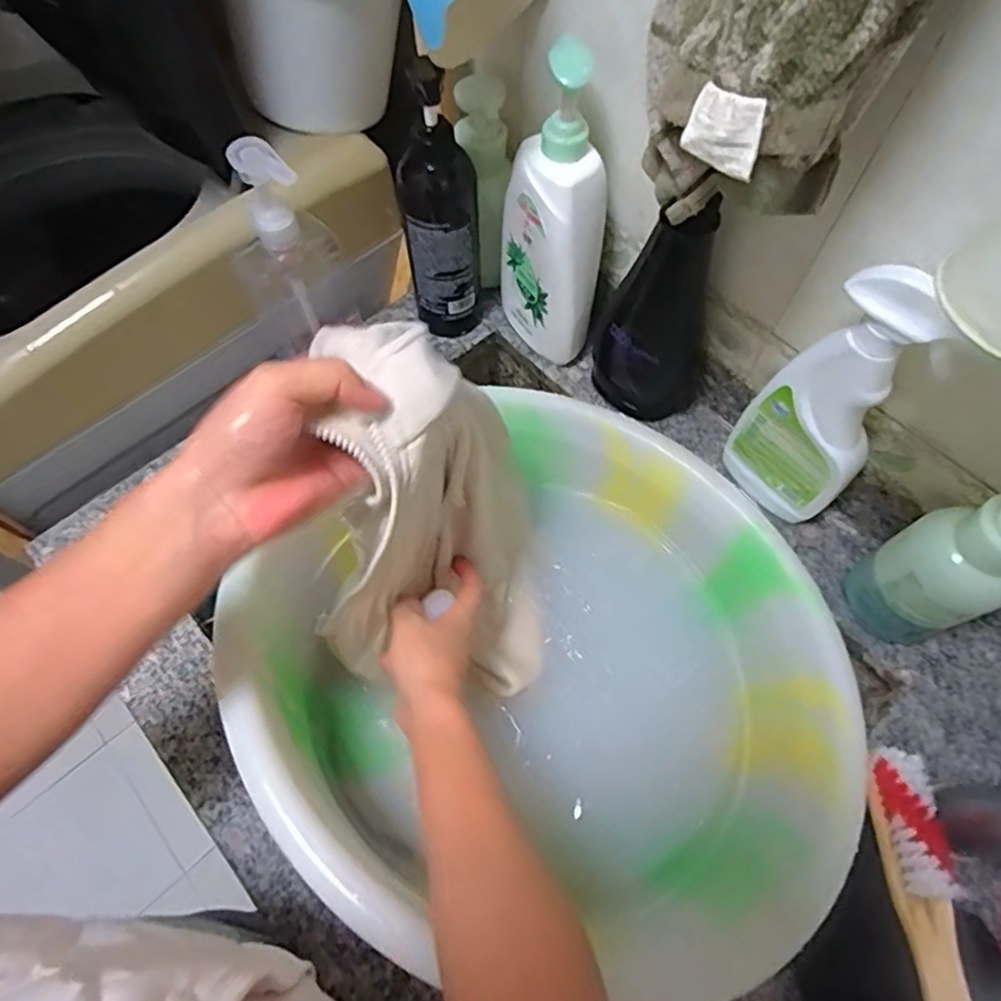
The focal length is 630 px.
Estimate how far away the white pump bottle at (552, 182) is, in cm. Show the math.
Edges: (577, 38), (540, 356)
Physical size ≈ 27.1 cm
Apparent size = √((577 − 540)² + (356 − 38)²) = 320 px
Depth = focal length × physical size / apparent size = 630 × 27.1 / 320 = 53.4 cm
